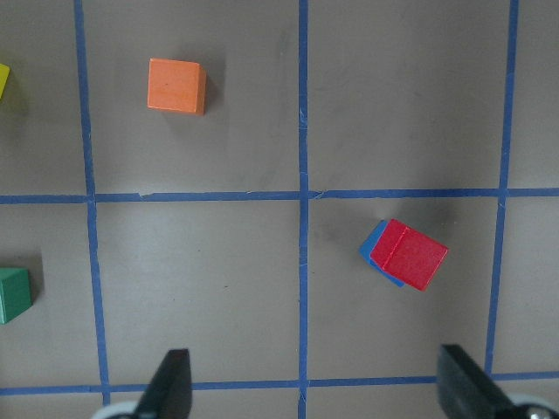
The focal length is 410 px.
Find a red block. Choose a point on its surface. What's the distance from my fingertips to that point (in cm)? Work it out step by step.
Where the fingertips would meet: at (311, 355), depth ≈ 16.0 cm
Red block: at (408, 255), depth ≈ 39.6 cm
Forward = object depth - fingertip depth = 39.6 - 16.0 = 23.6 cm
Right of the fingertips ≈ 11.2 cm
Down from the fingertips ≈ -1.3 cm
Distance = √(forward² + right² + down²) = √(23.6² + 11.2² + (-1.3)²) = 26.2 cm
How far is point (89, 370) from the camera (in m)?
0.501
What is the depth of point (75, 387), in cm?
50.4
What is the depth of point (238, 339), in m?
0.501
